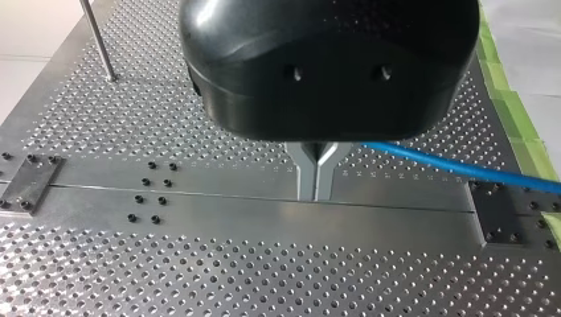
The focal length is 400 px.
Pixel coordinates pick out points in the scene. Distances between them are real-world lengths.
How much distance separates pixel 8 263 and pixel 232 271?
264 mm

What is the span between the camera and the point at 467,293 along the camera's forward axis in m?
0.462

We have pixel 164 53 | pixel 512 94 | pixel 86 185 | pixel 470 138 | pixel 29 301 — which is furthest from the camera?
pixel 164 53

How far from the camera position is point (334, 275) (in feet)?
1.552

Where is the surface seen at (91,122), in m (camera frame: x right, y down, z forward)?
(-0.303, -0.077, 0.633)

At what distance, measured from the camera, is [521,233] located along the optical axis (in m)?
0.515

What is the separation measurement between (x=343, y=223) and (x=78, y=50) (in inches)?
23.47

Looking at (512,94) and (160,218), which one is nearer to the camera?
(160,218)

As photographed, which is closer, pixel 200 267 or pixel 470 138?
pixel 200 267

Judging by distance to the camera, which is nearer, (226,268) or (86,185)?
(226,268)

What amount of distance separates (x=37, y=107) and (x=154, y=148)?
0.728ft

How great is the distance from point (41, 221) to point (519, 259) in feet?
1.956

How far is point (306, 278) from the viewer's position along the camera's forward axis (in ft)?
1.544

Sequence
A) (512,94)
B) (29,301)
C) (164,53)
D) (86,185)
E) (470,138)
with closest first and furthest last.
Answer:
(29,301)
(86,185)
(470,138)
(512,94)
(164,53)

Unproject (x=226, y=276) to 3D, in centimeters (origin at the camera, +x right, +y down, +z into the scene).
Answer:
(-6.8, 12.3, 46.9)

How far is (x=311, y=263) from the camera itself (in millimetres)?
483

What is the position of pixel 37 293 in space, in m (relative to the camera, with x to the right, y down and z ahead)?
(-0.277, 0.138, 0.450)

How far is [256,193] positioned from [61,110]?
35.8 centimetres

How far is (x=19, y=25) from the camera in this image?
1706 millimetres

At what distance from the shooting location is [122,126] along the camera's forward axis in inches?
24.74

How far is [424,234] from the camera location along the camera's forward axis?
0.513m

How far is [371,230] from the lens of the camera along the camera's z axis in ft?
1.690

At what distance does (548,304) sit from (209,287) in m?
0.386
